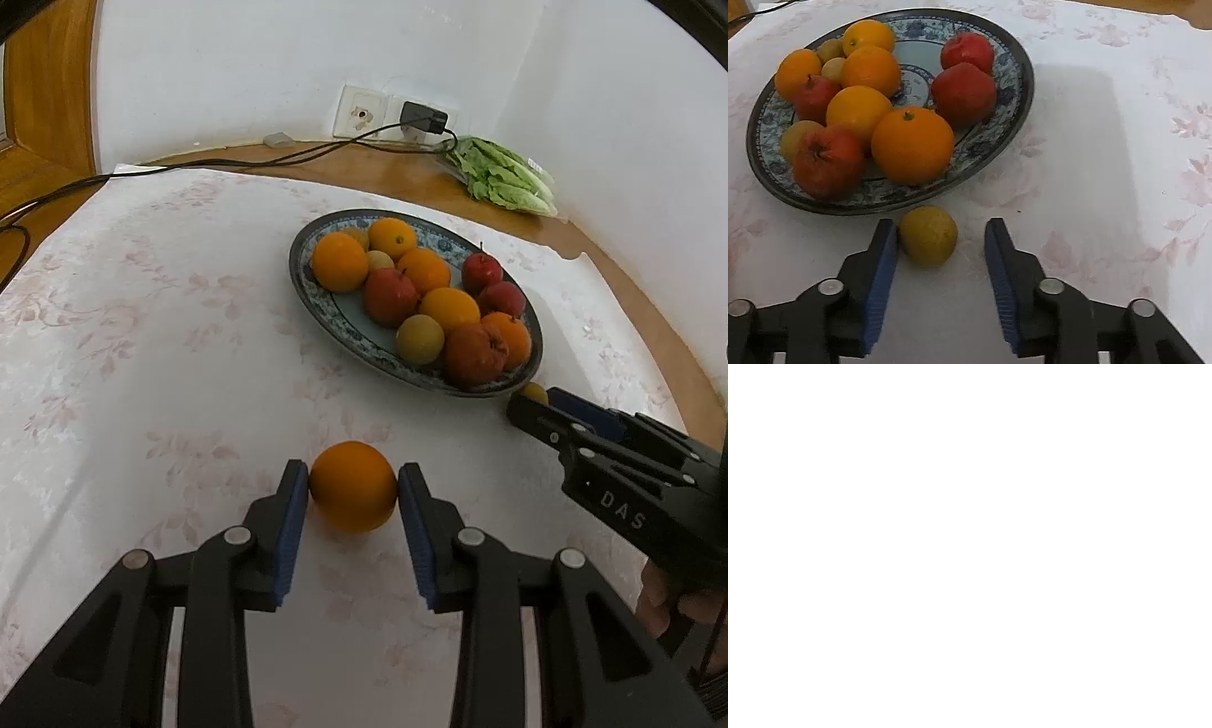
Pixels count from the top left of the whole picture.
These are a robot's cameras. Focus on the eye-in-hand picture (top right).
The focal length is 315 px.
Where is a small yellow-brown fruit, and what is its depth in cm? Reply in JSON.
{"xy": [929, 235], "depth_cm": 11.4}
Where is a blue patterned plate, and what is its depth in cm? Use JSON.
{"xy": [1015, 70], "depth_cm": 17.5}
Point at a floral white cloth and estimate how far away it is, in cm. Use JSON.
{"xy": [1172, 161], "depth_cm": 13.3}
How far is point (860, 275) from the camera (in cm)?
8.4
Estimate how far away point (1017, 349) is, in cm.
6.7
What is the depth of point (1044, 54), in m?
0.205
